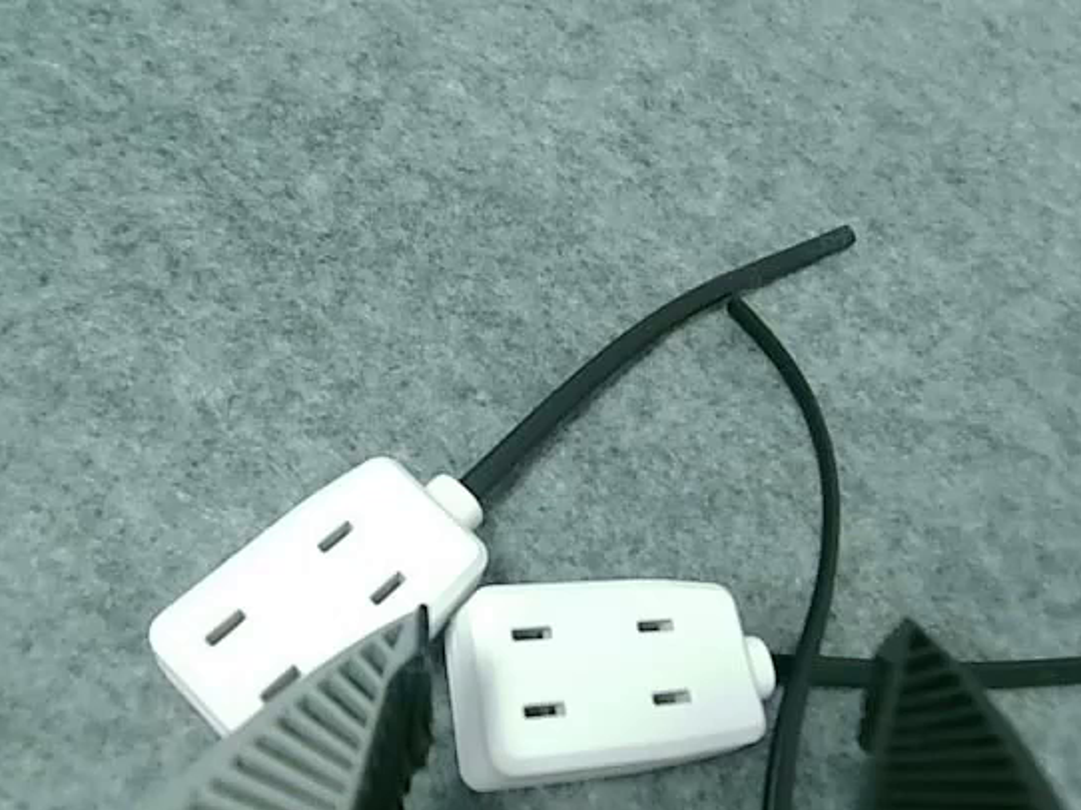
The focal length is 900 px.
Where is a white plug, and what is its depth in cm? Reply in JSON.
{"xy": [579, 679], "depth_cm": 14.1}
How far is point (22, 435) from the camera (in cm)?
16.2
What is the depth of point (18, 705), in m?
0.144
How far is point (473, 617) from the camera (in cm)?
14.1
